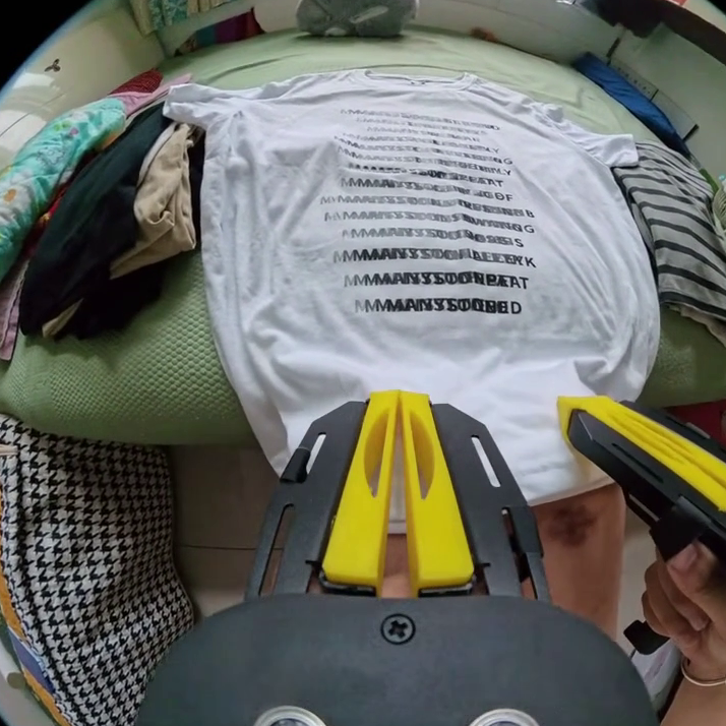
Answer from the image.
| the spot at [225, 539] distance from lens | 653 mm |
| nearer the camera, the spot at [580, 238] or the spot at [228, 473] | The spot at [580, 238] |
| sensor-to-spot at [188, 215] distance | 278 mm |
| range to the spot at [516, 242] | 295 mm |
